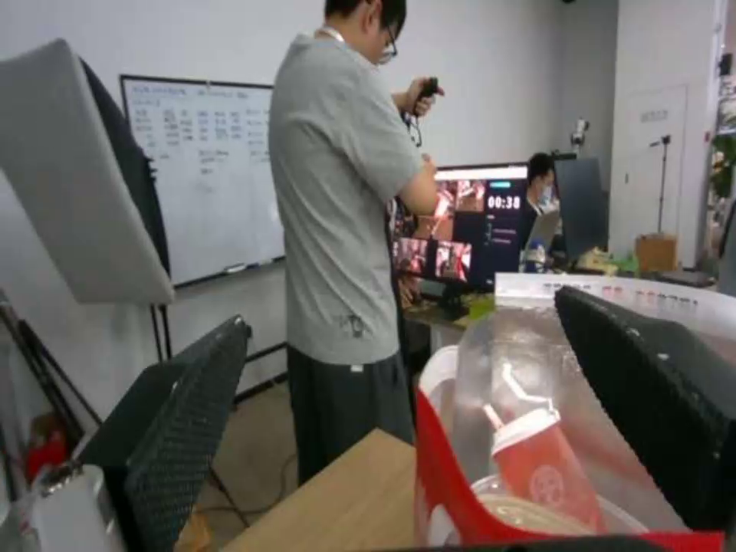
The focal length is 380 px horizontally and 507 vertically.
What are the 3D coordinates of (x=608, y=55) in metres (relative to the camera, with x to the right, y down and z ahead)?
(3.211, -2.244, 4.924)

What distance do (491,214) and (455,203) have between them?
6.50 inches

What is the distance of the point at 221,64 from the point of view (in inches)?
94.25

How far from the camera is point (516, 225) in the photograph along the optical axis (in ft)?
4.172

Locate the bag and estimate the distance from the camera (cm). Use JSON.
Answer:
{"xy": [451, 491], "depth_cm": 26.6}

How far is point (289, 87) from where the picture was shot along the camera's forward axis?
35.68 inches

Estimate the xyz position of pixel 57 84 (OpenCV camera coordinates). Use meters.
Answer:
(-0.885, -0.416, 1.046)

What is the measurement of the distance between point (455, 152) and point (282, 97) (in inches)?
131.06

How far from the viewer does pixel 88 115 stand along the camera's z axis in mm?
1073

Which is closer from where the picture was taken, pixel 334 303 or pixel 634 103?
pixel 334 303

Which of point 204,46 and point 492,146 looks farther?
point 492,146

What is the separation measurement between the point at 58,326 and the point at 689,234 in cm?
596.3

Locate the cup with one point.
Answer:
[541,467]

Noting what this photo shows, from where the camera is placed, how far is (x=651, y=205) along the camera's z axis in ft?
15.020

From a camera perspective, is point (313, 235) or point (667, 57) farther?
point (667, 57)

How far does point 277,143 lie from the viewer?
3.103ft

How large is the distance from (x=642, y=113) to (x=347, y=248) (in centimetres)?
530.5

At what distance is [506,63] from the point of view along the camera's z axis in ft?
14.607

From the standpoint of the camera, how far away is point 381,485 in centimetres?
71.1
